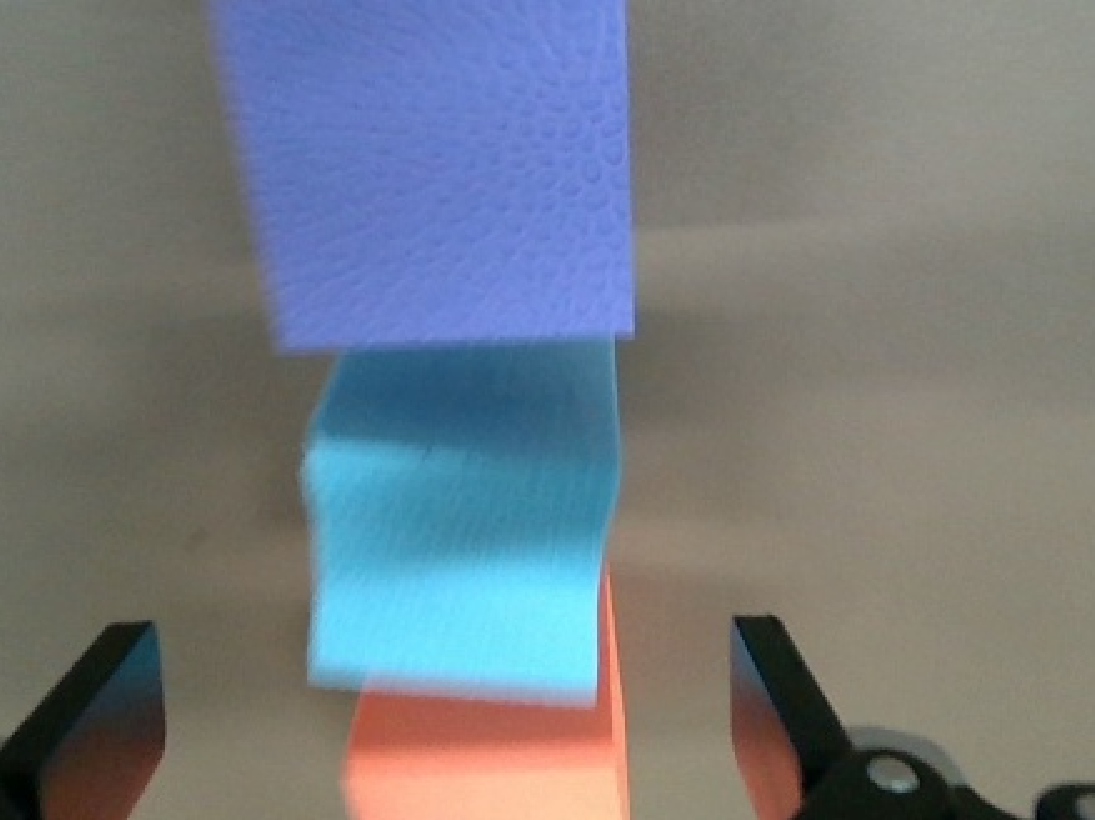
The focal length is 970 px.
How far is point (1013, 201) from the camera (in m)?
0.216
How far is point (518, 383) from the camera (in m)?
0.182
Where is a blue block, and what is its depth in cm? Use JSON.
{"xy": [456, 543], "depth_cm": 17.5}
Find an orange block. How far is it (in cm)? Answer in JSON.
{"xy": [486, 783], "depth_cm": 22.2}
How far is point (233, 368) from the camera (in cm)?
24.9
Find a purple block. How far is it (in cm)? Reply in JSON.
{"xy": [431, 143], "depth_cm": 15.5}
